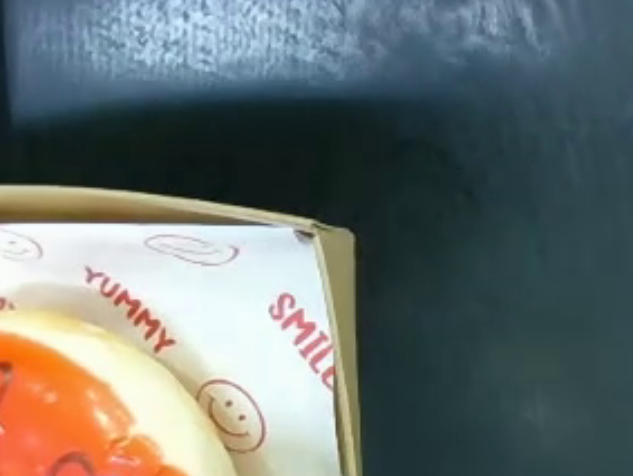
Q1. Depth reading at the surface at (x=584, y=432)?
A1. Around 24.6 centimetres.

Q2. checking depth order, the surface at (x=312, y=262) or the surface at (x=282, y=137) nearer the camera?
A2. The surface at (x=312, y=262) is the nearer one.

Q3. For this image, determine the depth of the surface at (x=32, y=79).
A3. That's 22.1 centimetres.

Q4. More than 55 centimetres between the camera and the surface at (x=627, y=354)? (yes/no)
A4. No

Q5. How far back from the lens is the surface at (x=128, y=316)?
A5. Close to 15.2 centimetres.

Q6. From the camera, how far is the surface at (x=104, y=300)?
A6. Estimated at 15.2 centimetres.

